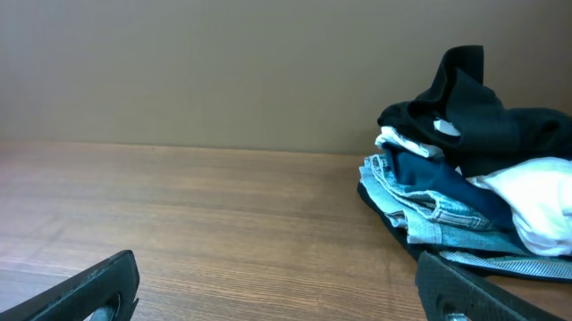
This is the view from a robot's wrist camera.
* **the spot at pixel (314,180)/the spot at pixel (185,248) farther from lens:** the spot at pixel (314,180)
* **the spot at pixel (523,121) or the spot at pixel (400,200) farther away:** the spot at pixel (400,200)
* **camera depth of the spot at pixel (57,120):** 692mm
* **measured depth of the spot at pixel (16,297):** 306mm
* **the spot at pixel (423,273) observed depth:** 92mm
